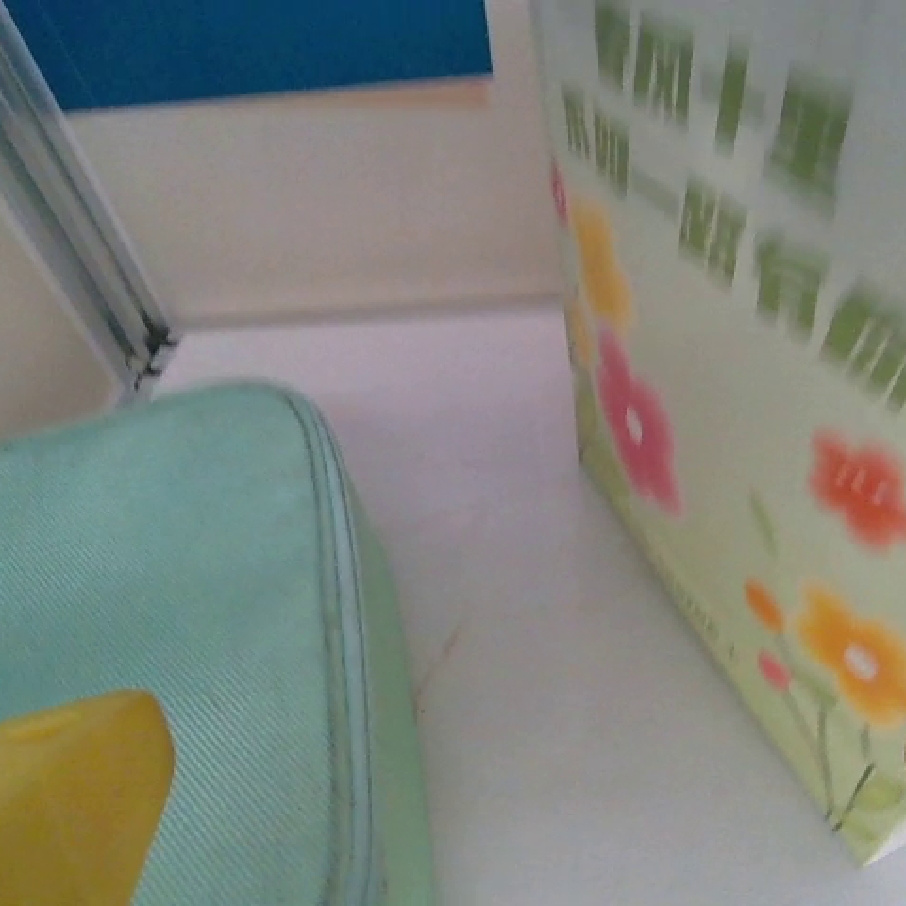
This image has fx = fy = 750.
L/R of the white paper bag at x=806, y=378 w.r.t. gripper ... Right
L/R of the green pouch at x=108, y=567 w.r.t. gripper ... Left
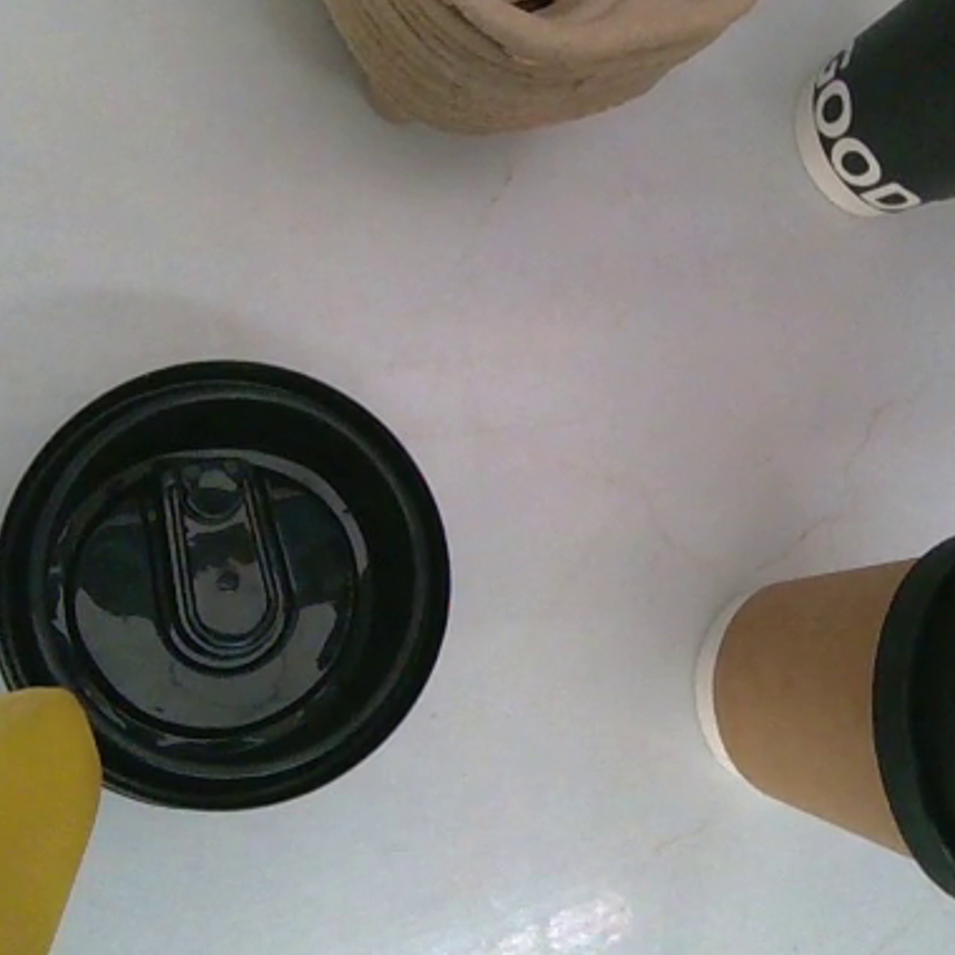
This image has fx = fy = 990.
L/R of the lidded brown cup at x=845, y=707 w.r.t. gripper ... Right
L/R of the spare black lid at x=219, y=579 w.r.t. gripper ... Left
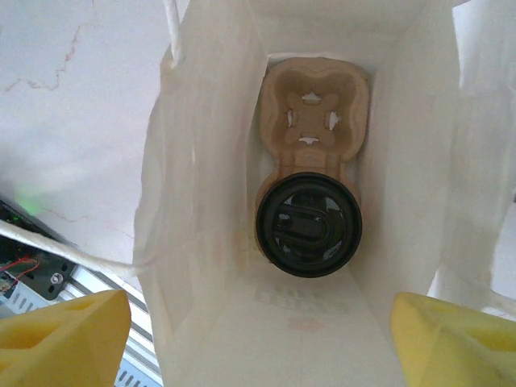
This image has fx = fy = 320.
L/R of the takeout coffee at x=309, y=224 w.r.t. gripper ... Right
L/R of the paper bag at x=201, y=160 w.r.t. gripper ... Left
